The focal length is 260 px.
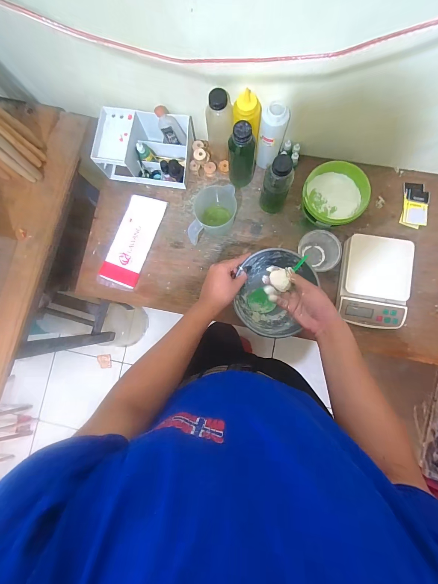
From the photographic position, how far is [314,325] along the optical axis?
512 millimetres

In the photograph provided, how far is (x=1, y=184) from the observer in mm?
676

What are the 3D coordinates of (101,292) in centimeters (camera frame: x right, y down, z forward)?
(-31.9, 0.1, 70.7)

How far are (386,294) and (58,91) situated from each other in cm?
100.7

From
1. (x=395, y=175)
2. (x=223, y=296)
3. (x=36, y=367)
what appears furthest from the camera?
(x=36, y=367)

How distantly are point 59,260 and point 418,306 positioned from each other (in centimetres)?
125.3

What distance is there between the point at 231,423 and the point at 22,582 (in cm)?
20.5

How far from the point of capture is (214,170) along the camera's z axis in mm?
719

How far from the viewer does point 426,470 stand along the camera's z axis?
27.65 inches

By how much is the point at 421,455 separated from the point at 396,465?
52.6 centimetres

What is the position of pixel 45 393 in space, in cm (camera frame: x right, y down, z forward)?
(-95.6, 55.9, 143.6)

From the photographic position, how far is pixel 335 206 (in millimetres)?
691

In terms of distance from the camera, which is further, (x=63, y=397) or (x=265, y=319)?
(x=63, y=397)

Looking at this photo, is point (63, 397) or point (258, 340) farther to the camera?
point (63, 397)

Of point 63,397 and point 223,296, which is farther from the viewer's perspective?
point 63,397

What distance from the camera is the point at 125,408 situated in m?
0.374

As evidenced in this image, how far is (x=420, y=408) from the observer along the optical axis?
0.765 meters

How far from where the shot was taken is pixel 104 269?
2.341 feet

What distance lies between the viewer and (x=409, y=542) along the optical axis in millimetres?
206

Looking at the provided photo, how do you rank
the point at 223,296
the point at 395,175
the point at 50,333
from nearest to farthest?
the point at 223,296 → the point at 395,175 → the point at 50,333

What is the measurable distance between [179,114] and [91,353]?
1.258 m

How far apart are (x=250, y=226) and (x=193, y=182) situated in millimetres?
207

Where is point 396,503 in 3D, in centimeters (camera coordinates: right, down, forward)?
(16.5, 19.7, 24.2)
